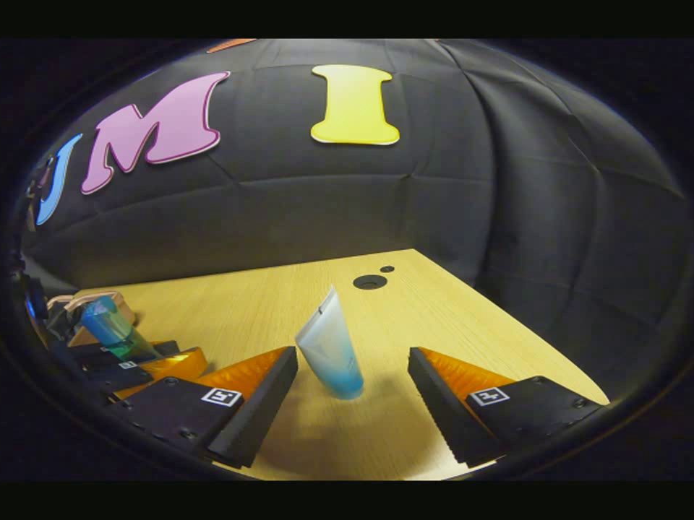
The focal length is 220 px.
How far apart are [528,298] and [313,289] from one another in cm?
60.0

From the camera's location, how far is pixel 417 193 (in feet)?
1.380

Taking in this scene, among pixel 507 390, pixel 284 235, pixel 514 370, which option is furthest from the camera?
pixel 284 235

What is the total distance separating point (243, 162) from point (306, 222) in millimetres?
184

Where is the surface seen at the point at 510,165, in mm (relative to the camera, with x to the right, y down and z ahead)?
(436, -307, 391)

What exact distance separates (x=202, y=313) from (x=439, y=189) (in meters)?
0.536

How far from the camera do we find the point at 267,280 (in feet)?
1.305

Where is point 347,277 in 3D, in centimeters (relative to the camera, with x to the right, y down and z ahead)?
(0.1, 3.5, 38.6)

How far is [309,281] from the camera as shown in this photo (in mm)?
386

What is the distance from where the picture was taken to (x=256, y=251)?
16.75 inches

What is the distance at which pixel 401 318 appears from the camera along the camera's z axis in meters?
0.260

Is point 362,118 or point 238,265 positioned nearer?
point 362,118

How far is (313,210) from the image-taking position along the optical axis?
15.74 inches

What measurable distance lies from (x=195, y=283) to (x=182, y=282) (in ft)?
0.197

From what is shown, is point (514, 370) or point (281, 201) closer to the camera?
point (514, 370)

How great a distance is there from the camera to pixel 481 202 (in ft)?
1.549

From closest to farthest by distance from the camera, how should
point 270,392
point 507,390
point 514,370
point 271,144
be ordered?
point 507,390 → point 270,392 → point 514,370 → point 271,144

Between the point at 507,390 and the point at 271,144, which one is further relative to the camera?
the point at 271,144

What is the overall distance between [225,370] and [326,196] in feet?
1.187

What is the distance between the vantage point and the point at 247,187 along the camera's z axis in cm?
33.9

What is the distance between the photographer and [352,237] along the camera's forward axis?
456mm

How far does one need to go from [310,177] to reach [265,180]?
0.080 m

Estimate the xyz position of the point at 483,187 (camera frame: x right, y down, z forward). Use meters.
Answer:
(0.347, -0.222, 0.445)
